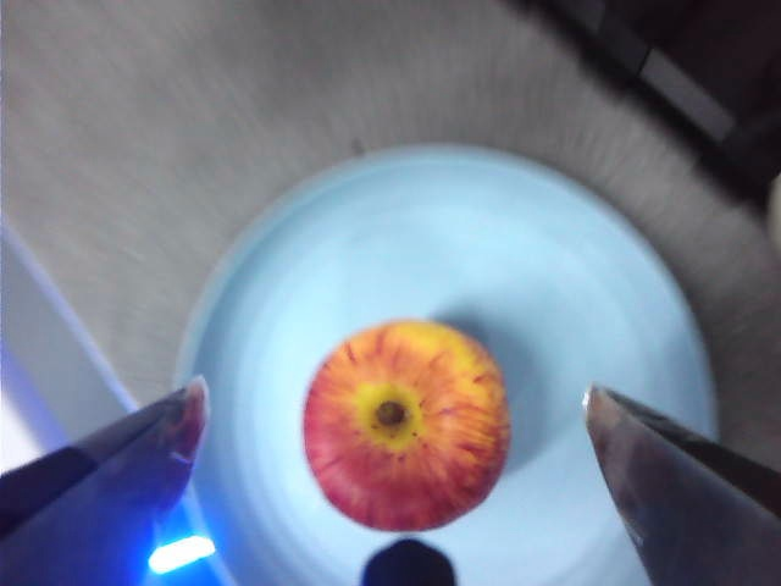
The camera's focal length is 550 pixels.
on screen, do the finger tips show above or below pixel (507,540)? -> above
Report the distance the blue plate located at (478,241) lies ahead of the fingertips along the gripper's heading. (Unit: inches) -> ~4.1 inches
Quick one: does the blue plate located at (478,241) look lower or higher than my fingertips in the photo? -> higher
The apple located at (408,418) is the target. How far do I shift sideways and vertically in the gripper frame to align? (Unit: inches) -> 0.1 inches right; 0.9 inches down
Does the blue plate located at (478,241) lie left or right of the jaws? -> right
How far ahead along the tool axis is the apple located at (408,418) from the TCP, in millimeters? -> ~23 millimeters
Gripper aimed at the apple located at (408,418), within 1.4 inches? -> yes
